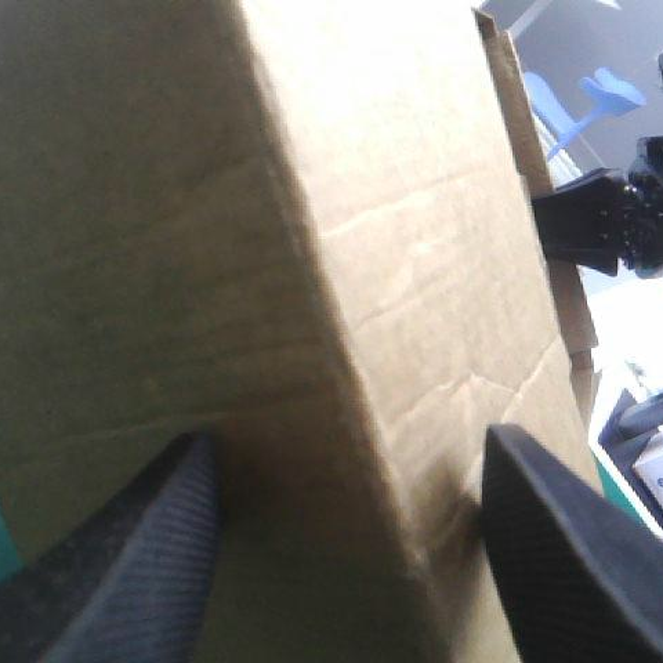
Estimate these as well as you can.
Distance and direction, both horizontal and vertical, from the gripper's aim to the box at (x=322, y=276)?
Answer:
0.5 centimetres to the left and 4.0 centimetres up
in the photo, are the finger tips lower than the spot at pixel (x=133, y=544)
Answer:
no
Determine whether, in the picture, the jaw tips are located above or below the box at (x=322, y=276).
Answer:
below
